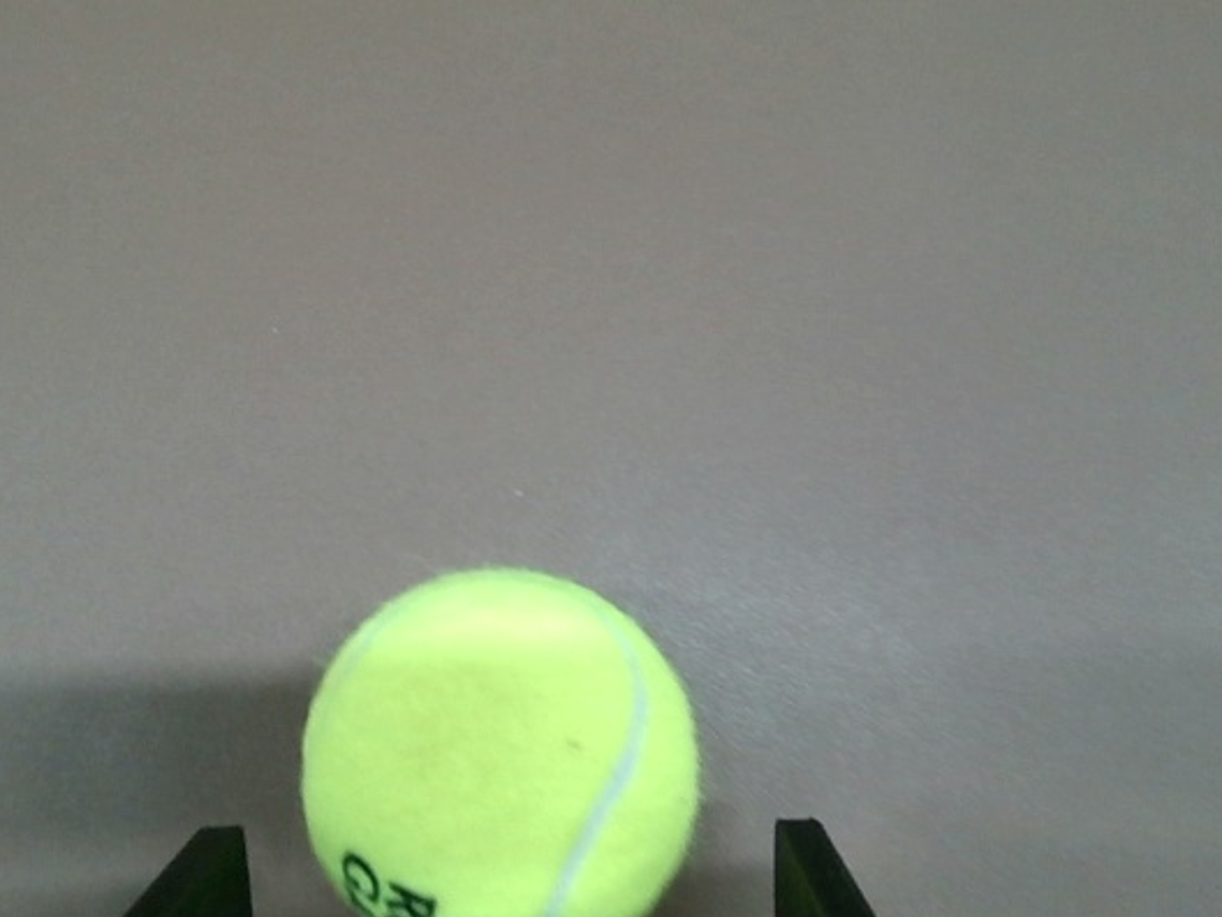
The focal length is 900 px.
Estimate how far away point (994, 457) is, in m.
0.205
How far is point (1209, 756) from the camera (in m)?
0.194
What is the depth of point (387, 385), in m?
0.200
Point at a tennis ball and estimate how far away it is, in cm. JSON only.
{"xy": [498, 786], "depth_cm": 13.0}
